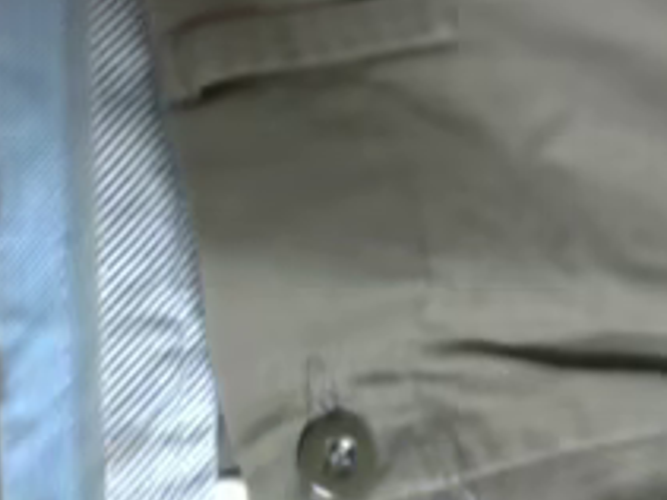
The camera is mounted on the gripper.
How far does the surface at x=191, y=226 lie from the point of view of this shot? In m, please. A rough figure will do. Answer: Estimated at 0.19 meters.
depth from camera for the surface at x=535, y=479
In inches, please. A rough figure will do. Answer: That's 8 inches.
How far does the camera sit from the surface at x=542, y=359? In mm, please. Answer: 212 millimeters.
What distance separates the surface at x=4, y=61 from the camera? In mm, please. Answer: Close to 179 millimeters.
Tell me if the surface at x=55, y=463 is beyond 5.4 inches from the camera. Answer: Yes
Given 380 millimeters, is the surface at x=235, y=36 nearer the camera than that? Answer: Yes
